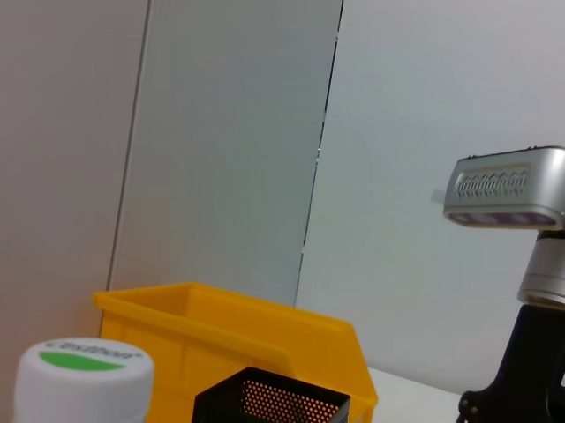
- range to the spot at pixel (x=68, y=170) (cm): 44.7
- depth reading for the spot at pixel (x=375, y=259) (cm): 81.3
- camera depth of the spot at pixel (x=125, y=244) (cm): 51.5
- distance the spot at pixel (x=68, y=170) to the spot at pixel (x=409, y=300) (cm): 52.6
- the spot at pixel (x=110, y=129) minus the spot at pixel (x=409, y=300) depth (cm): -30.9
